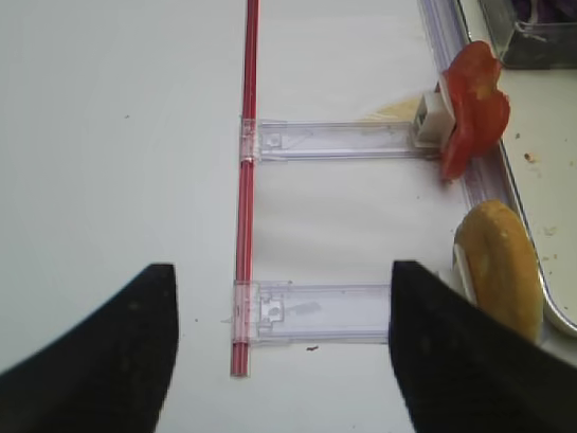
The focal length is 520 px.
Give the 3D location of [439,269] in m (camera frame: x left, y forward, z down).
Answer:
(-0.081, 0.282, 0.028)

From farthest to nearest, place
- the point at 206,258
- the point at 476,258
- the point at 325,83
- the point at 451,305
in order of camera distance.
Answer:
the point at 325,83 → the point at 206,258 → the point at 476,258 → the point at 451,305

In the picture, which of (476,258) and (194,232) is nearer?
(476,258)

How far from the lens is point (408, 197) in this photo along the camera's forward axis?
30.1cm

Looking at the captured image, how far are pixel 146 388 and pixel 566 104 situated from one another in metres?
0.326

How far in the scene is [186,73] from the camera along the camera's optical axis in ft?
1.115

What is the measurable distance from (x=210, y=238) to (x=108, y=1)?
0.686 feet

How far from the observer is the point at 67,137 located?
31.6 centimetres

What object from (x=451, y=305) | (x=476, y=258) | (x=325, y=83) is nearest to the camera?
(x=451, y=305)

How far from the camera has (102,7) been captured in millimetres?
368

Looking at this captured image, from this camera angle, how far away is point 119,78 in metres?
0.337

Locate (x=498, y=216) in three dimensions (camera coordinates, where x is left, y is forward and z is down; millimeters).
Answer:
(-88, 222, 0)

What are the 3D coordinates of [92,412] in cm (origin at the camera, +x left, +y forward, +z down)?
(2.6, 7.2, 2.6)

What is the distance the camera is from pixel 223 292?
0.275 m

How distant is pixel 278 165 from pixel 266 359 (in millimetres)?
112

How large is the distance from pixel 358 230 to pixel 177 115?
135mm

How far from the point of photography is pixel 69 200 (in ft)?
0.973

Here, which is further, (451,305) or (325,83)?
(325,83)

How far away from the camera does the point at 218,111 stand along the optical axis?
326mm

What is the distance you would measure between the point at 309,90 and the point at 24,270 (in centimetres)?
19.9

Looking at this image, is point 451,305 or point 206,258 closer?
point 451,305

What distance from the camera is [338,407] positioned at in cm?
25.2

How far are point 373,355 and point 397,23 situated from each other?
23.2 cm
